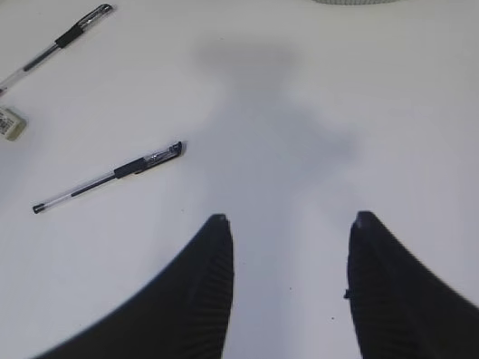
Input: Which side should the pen located at (148,162) be moved toward, right or left in this photo, to come in line with the gripper?
Output: Right.
Input: Is a 7 inches forward movement of the gripper going to undershoot the pen located at (148,162) with the fingertips? (Y/N)
Output: Y.
